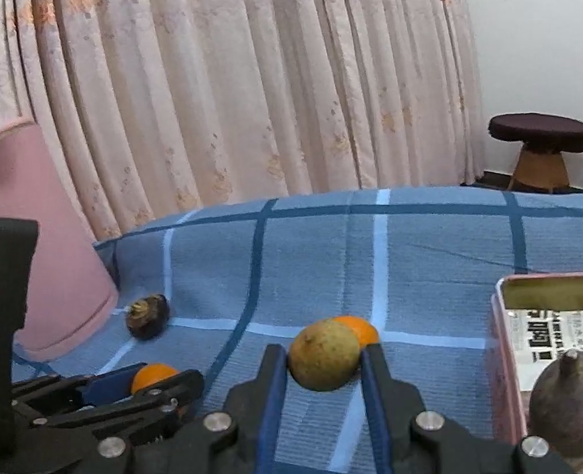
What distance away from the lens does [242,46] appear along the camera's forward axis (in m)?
1.044

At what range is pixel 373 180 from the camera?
1512 millimetres

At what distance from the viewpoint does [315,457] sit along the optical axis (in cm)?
15.5

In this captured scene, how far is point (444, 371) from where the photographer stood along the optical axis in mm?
184

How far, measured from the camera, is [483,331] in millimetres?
203

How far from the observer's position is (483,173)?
2.269m

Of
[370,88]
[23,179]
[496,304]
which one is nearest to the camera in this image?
[496,304]

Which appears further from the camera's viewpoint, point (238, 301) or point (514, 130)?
point (514, 130)

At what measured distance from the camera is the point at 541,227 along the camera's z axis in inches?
8.39

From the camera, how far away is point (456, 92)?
186.8 centimetres

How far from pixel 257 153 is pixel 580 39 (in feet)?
6.923

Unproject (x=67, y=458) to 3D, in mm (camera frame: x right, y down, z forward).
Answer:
(-74, 68, 79)

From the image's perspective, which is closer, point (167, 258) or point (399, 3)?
point (167, 258)

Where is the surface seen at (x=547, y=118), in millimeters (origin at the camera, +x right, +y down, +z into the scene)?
(1502, -759, 1616)

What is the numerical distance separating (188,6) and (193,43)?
0.138 m

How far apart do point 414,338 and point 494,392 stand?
72 mm

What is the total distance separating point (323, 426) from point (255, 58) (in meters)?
1.154
